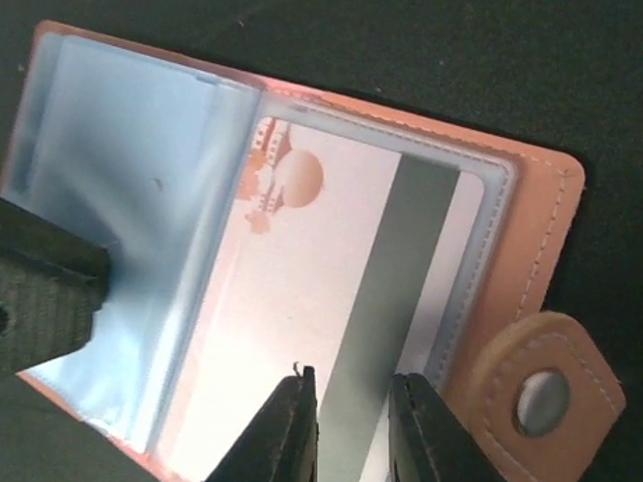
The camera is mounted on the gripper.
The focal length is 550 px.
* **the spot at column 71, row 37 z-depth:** 155 millimeters.
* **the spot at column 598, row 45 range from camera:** 101 millimeters.
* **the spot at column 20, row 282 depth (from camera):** 112 millimeters.
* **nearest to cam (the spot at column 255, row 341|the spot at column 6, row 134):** The spot at column 255, row 341.
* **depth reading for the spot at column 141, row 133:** 140 millimeters.
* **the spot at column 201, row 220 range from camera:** 131 millimeters.
